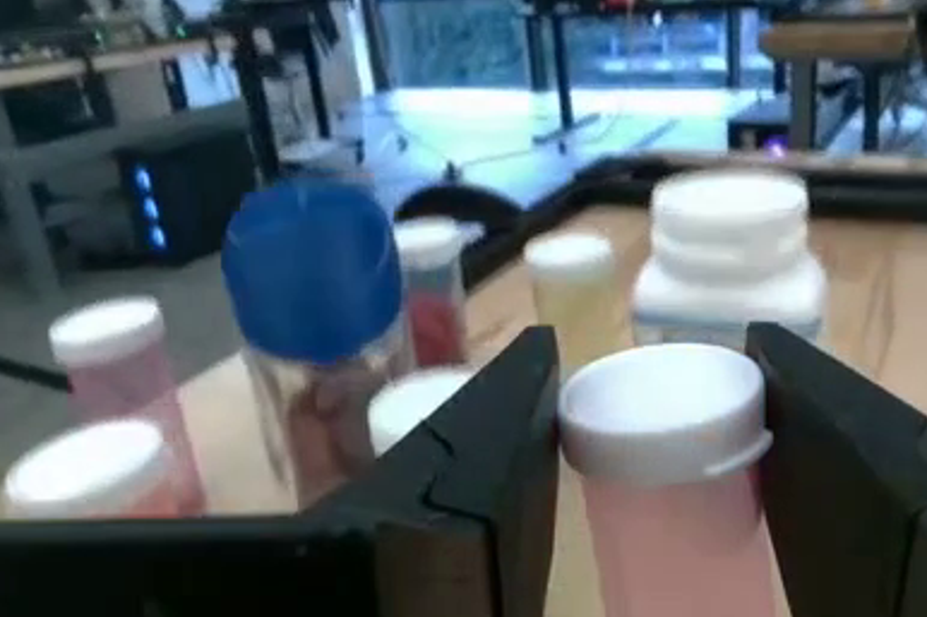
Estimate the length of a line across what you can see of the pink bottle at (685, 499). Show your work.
True span ~ 2.2 cm
Edge pixels: (584, 504), (756, 496)
Span in the image = sqrt((756 - 584)**2 + (504 - 496)**2) = 172 px
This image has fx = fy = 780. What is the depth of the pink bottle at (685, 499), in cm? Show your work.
Distance from the camera = focal length * true span / span in the image = 780 * 2.2 / 172 = 10.0 cm
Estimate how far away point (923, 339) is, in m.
0.381
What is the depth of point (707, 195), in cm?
20.0
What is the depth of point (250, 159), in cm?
317.4
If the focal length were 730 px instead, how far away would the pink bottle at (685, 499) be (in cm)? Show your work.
Distance from the camera = focal length * true span / span in the image = 730 * 2.2 / 172 = 9.3 cm
